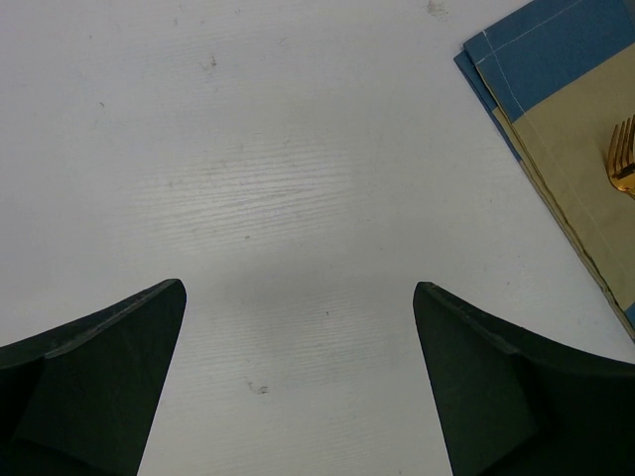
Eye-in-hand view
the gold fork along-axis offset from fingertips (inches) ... 7.1
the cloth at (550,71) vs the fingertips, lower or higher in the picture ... higher
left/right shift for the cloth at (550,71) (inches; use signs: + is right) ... +8.2
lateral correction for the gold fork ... right
